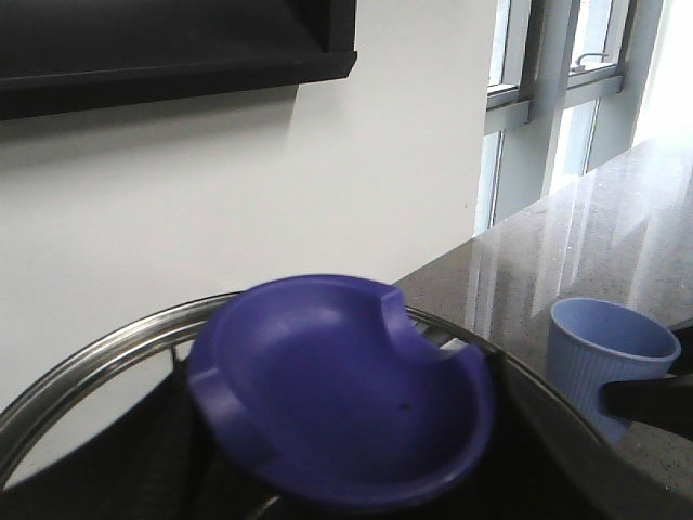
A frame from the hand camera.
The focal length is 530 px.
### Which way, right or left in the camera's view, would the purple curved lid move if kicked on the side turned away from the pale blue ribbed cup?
right

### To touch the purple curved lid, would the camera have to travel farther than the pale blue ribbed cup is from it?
no

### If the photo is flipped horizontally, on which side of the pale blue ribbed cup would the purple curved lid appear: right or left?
right

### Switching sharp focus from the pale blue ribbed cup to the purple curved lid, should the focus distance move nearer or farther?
nearer

